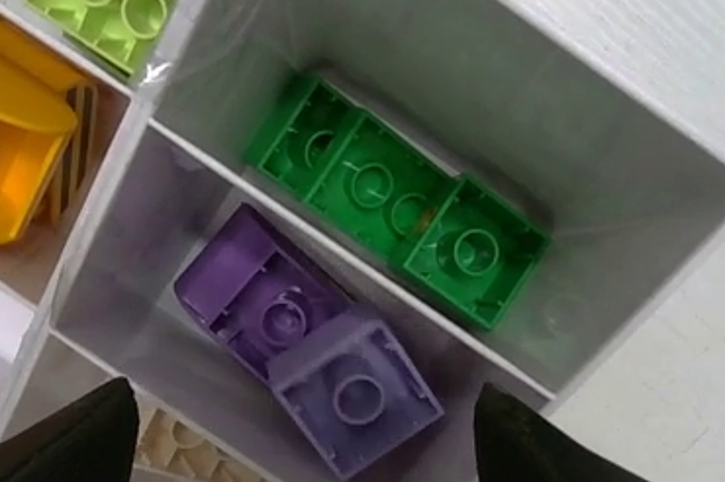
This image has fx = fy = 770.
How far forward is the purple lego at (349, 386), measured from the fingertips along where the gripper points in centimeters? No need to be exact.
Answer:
3 centimetres
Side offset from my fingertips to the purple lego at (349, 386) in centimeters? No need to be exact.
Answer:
right 1 centimetre
